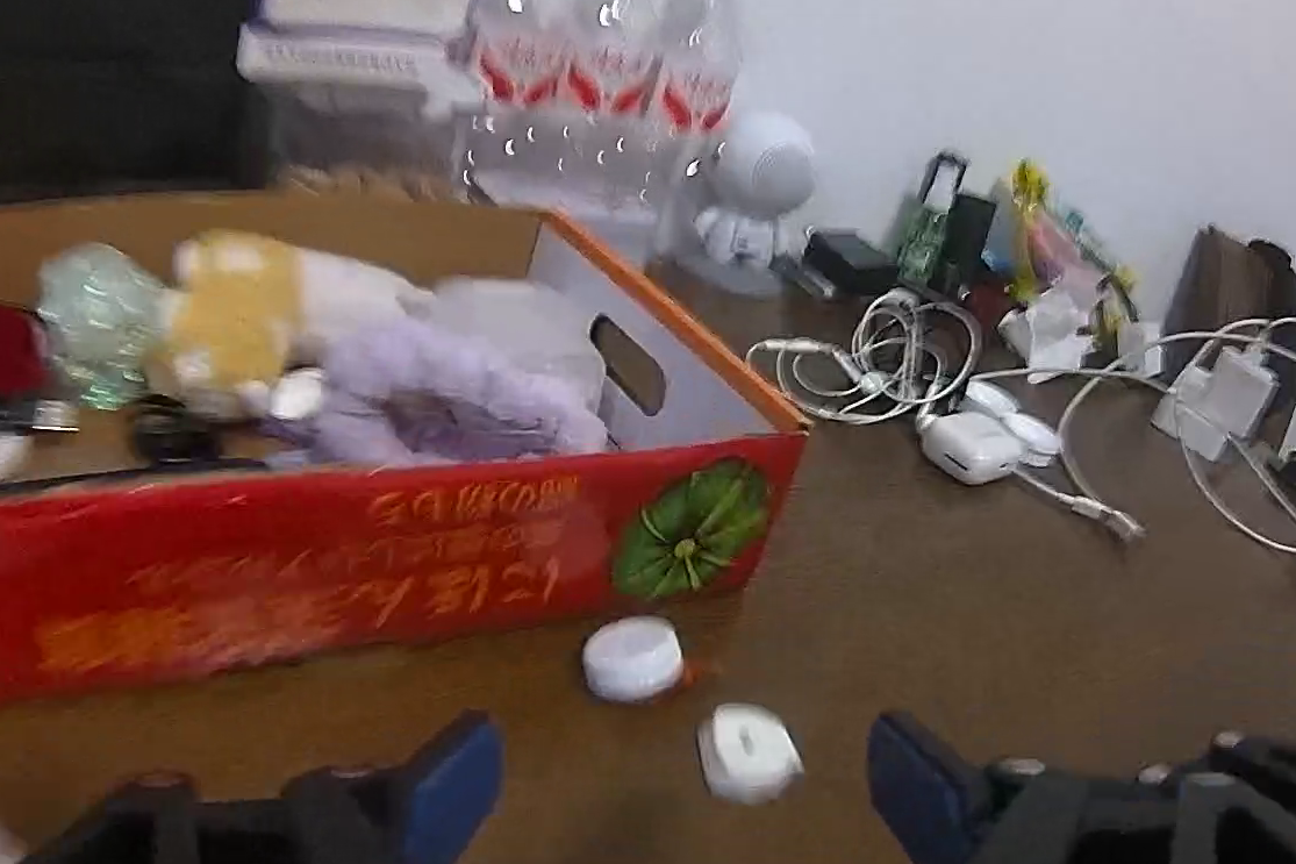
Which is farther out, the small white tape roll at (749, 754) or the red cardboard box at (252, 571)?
small white tape roll
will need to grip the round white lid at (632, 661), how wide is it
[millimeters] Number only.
31
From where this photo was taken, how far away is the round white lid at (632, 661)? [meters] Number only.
0.25
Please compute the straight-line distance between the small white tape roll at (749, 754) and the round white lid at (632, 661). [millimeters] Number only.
44
